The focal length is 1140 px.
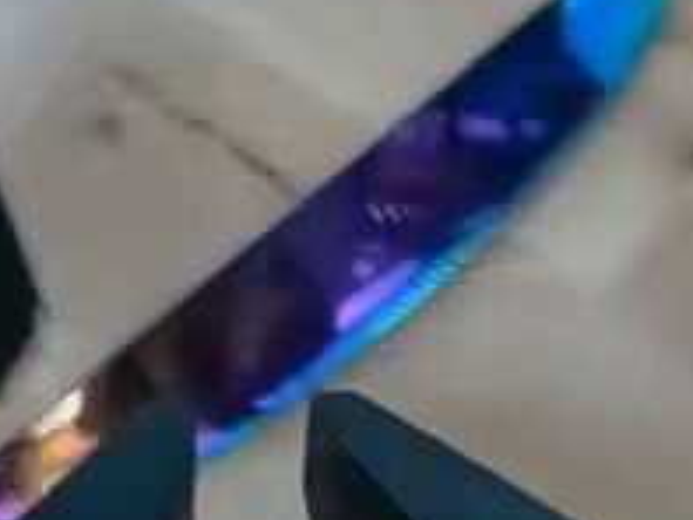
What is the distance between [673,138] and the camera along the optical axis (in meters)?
0.15

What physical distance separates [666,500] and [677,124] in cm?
4.6

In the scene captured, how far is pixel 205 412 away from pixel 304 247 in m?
0.03

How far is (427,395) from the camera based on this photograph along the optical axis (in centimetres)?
15.5

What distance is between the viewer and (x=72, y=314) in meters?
0.18

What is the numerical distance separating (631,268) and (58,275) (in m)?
0.09

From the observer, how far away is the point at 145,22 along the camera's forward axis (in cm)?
18.0

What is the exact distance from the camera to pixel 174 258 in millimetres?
172

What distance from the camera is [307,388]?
16.0 cm

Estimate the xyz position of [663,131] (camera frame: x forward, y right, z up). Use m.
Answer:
(0.150, 0.039, 0.016)

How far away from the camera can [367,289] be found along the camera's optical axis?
155 mm

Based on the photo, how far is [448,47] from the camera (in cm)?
16.2

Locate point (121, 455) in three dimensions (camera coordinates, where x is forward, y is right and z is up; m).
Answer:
(0.086, -0.017, -0.015)

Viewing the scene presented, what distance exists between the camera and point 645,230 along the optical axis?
149mm

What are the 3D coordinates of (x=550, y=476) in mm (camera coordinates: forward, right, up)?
(149, 25, -27)

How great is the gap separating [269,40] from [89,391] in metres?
0.06

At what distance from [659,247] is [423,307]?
0.03m

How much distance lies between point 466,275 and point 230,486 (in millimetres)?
45
